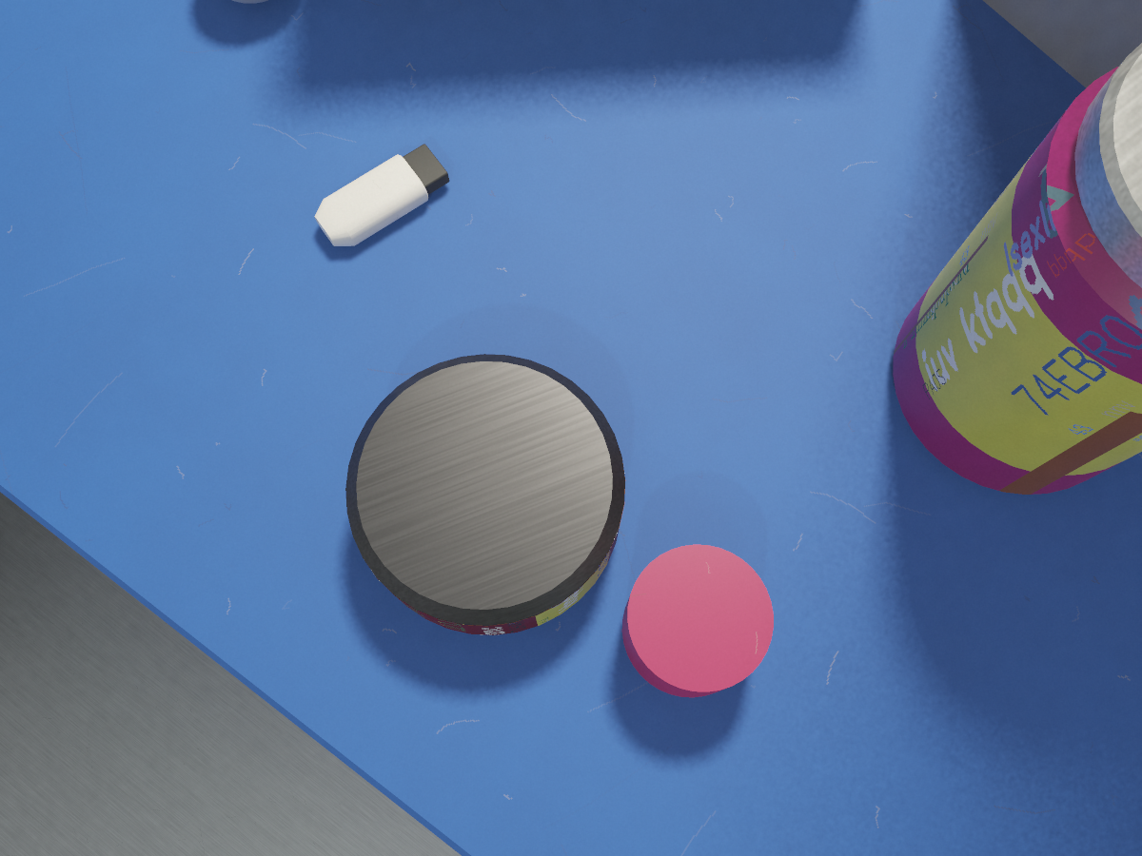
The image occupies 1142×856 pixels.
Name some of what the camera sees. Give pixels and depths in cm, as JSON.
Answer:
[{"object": "can", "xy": [486, 494], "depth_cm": 30.4}, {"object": "cylinder", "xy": [697, 621], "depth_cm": 29.5}]

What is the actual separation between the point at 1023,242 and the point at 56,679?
1.189 m

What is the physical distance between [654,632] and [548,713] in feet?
0.163

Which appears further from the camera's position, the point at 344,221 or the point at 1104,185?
the point at 344,221

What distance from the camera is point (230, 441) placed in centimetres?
34.5

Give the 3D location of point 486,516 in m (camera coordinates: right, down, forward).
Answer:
(-0.025, 0.026, 0.302)

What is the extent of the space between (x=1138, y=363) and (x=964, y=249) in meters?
0.071

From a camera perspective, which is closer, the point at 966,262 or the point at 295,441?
the point at 966,262

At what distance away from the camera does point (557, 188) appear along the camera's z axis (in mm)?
375

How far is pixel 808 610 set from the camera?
1.077 feet

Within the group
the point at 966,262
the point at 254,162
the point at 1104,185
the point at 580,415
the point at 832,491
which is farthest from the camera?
the point at 254,162

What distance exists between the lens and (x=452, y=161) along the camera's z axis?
37.8 cm

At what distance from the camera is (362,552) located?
302mm

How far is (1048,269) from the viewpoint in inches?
9.39

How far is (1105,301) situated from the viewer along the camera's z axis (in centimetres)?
22.6

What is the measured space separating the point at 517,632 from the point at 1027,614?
16.4 cm

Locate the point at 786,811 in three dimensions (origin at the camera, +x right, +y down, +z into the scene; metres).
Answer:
(0.066, 0.117, 0.310)

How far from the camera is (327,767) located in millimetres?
1126
